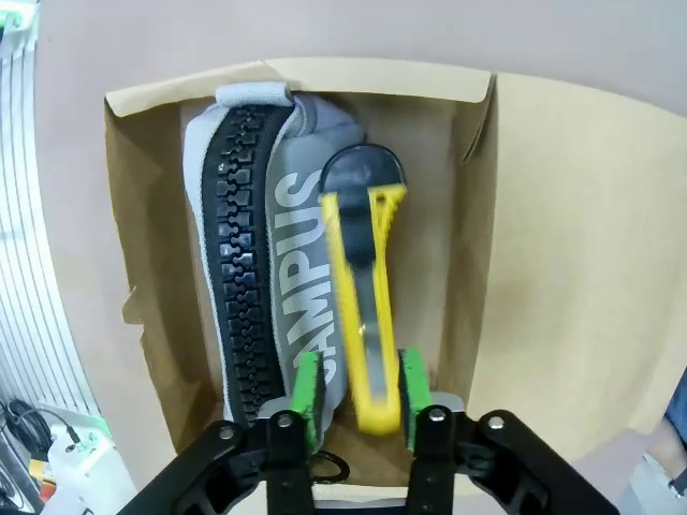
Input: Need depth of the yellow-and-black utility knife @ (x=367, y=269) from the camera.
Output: roughly 0.16 meters
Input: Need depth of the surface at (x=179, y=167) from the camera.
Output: roughly 0.25 meters
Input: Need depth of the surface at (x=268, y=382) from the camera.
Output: roughly 0.17 meters
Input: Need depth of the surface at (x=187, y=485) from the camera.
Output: roughly 0.08 meters
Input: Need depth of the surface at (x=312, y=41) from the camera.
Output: roughly 0.22 meters
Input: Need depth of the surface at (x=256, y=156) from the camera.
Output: roughly 0.15 meters
